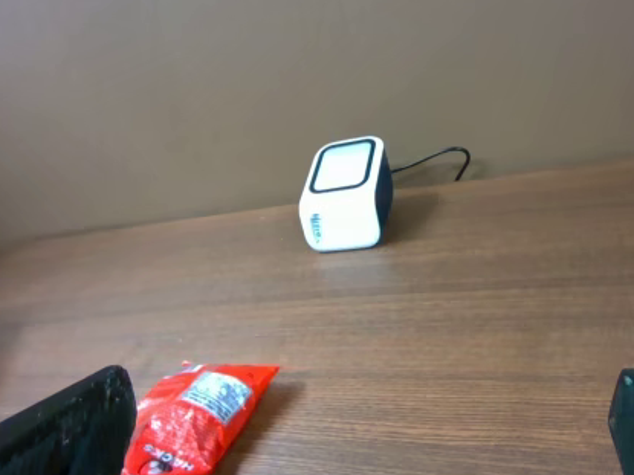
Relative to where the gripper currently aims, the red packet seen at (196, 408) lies 12cm left and 18cm down.
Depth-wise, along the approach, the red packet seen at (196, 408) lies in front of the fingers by 17cm.
